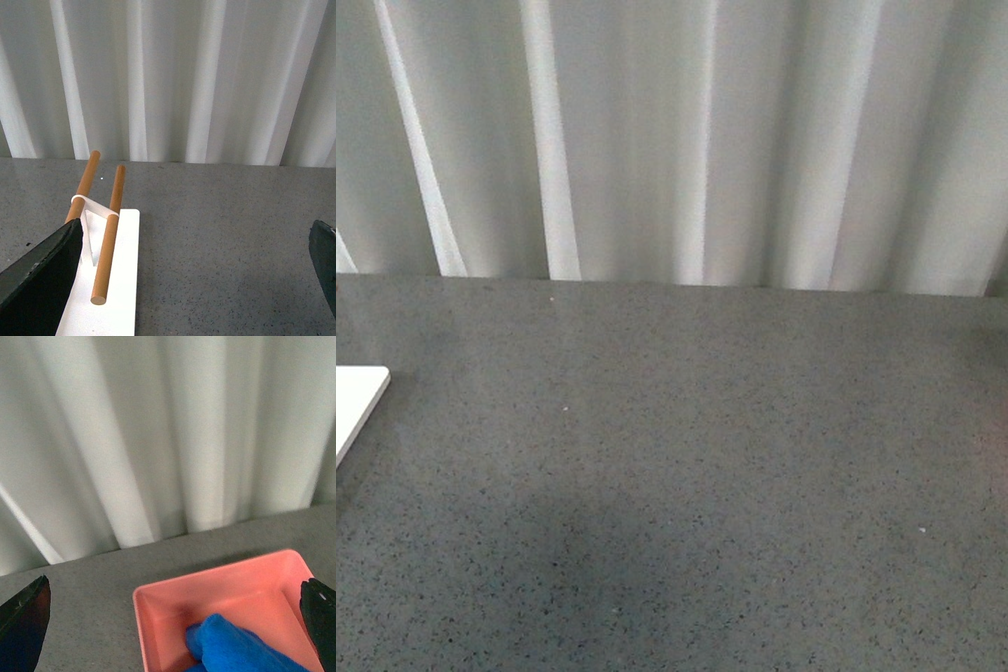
finger alignment to the bright blue fluffy microfibre towel at column 244, row 661: Right: 9.6 cm, then down: 22.0 cm
the salmon-pink rectangular plastic bin at column 159, row 635 separation from fingertips: 42.2 cm
